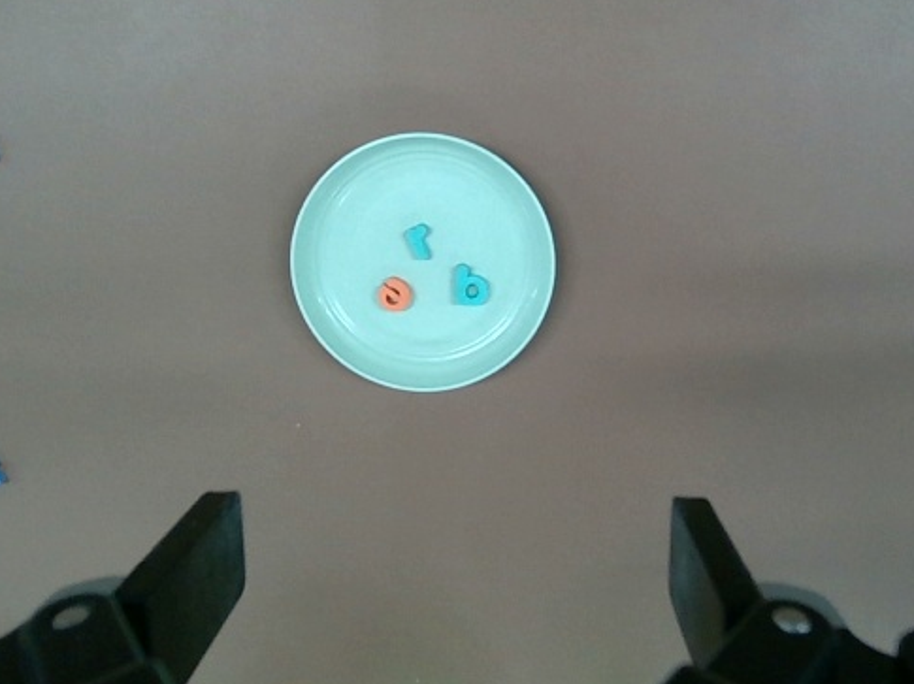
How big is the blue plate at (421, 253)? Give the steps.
True size ≈ 19.9 cm
Edge pixels: (291, 262), (554, 262)
Apparent size = 554 − 291 = 263 px
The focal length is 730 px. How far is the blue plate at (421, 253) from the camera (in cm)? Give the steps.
Distance from the camera = focal length × true size / apparent size = 730 × 19.9 / 263 = 55.2 cm
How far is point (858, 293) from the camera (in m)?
0.581
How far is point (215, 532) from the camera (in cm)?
13.5
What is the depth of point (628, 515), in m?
0.616
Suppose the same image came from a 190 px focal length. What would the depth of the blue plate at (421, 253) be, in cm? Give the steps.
Distance from the camera = focal length × true size / apparent size = 190 × 19.9 / 263 = 14.4 cm
